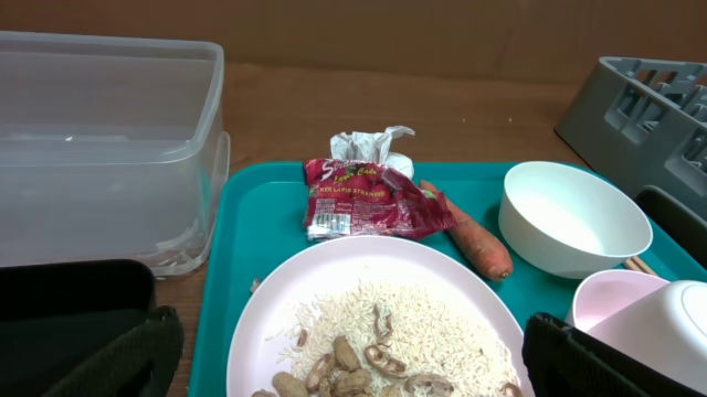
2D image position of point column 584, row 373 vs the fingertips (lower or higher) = lower
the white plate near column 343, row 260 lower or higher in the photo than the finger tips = higher
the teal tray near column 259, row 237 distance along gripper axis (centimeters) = 18.4
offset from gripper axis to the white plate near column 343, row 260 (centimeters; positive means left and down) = [+0.9, +8.9]
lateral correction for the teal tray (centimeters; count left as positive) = +8.0
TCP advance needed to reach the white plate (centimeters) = 15.2
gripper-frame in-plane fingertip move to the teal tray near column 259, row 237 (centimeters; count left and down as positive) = [+8.0, +8.8]
